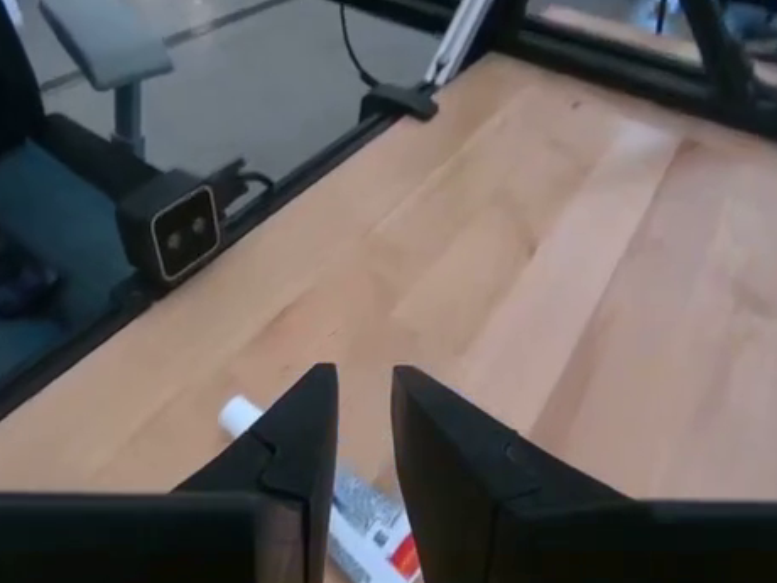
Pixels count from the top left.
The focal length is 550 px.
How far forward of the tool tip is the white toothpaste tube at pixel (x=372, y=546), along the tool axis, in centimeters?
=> 6.3 cm
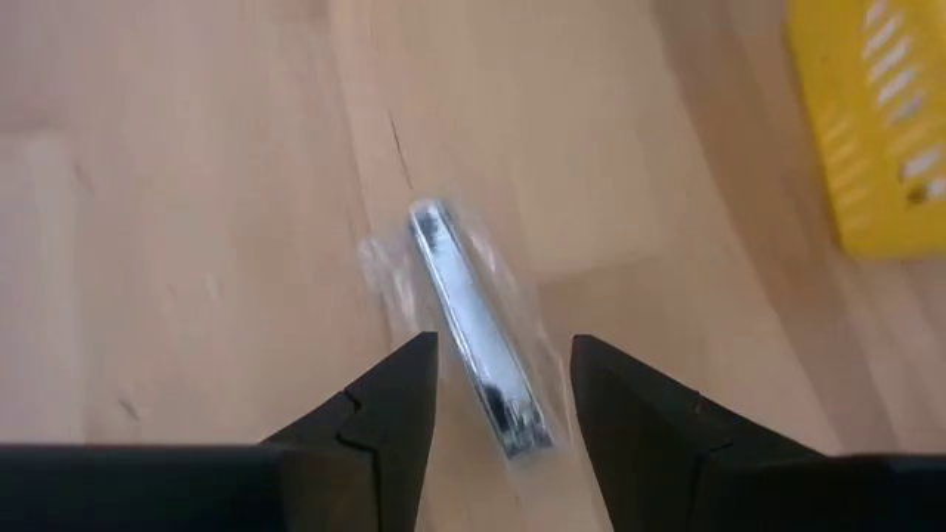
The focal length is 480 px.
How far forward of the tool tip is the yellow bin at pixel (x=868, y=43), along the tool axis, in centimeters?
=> 4.5 cm
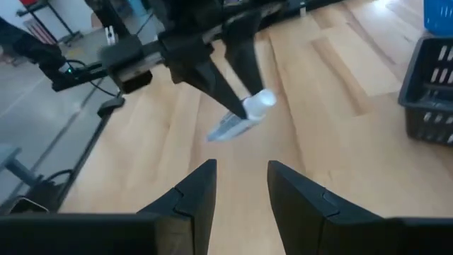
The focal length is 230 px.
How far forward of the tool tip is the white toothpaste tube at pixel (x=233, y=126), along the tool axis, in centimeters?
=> 10.0 cm
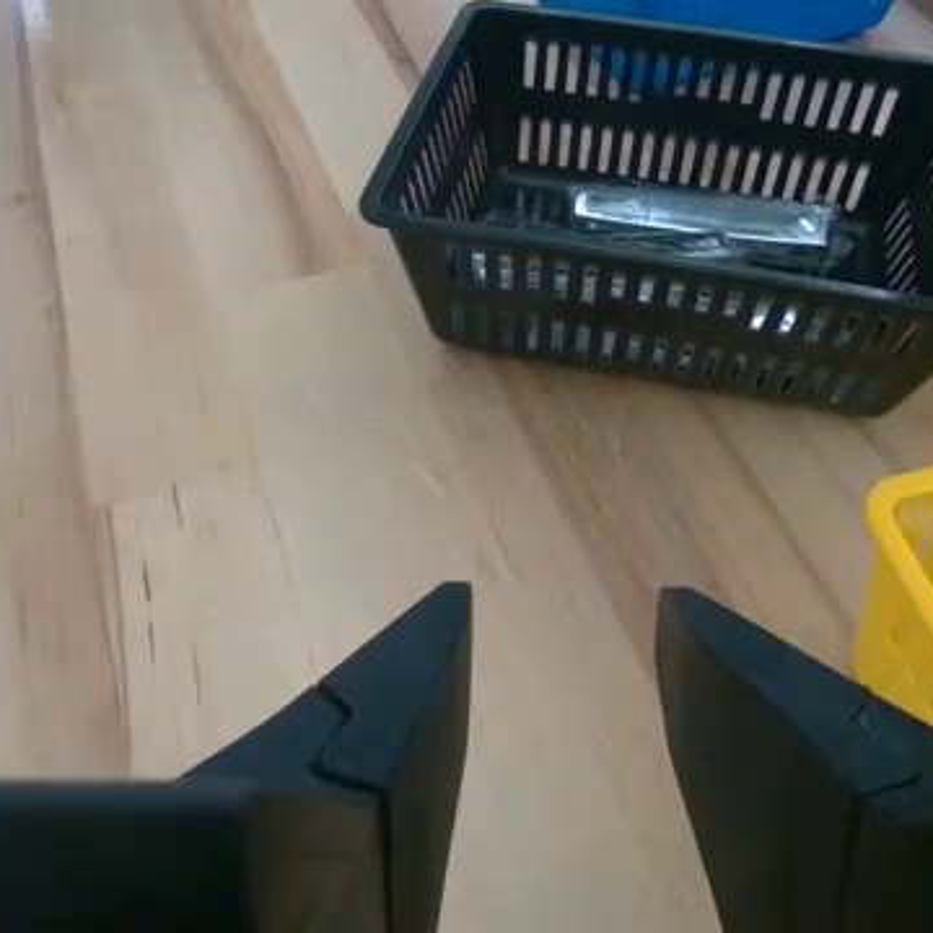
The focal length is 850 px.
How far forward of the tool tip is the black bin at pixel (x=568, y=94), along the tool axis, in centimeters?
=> 20.1 cm
